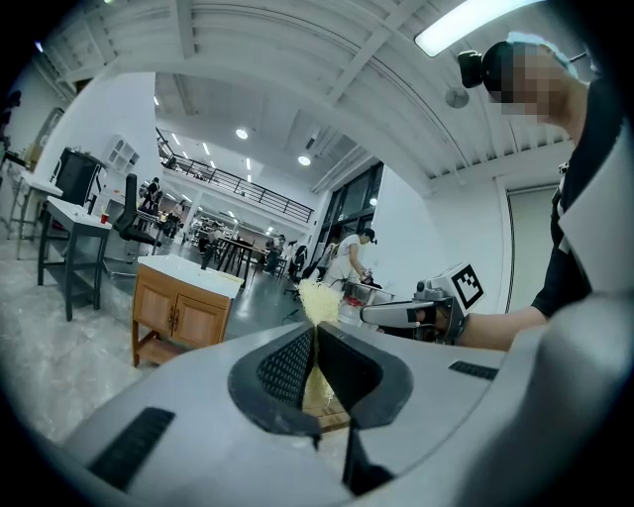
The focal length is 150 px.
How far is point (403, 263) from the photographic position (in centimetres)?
218.9

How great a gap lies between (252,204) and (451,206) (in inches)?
269.05

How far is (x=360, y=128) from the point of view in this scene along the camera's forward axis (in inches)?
57.09

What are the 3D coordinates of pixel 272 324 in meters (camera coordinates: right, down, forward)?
(-0.530, 0.921, 1.698)

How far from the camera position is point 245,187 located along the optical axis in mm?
6580

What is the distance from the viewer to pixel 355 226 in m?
4.365

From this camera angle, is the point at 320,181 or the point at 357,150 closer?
the point at 357,150

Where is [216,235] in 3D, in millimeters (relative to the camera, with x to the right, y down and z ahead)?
(-2969, -446, 3979)

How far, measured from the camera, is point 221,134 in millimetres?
5179

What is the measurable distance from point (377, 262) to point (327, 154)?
527.0 centimetres

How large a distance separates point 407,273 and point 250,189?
7337 millimetres

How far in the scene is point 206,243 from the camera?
4098 millimetres

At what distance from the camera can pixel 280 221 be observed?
6.862m

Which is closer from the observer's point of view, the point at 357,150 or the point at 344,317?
the point at 344,317

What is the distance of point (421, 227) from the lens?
81.39 inches

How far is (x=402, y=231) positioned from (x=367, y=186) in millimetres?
2659

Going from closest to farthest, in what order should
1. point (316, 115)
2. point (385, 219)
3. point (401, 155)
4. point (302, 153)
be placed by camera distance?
point (316, 115), point (401, 155), point (385, 219), point (302, 153)
